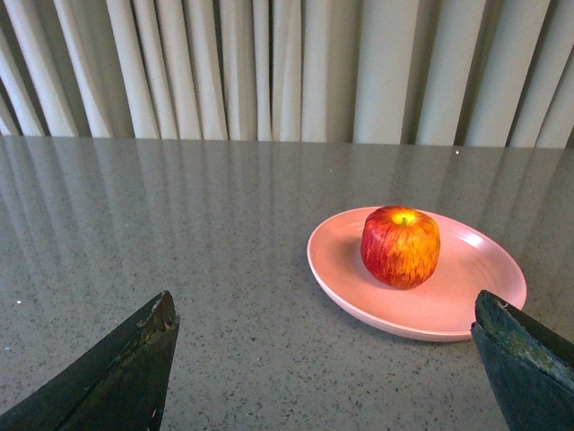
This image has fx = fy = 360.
[request] Does the apple located at (401, 247) come in wider than 2 inches? (Y/N)
[reply] Y
[request] Would the apple located at (401, 247) have to shift to the right or to the left to be centred horizontally in the shot?
[reply] left
[request] In camera terms, the target is the plate located at (448, 301): what left/right, up/down and forward/back move should the apple located at (401, 247) make to get there?
[reply] 2.0 inches to the right, 2.0 inches down and 0.9 inches forward
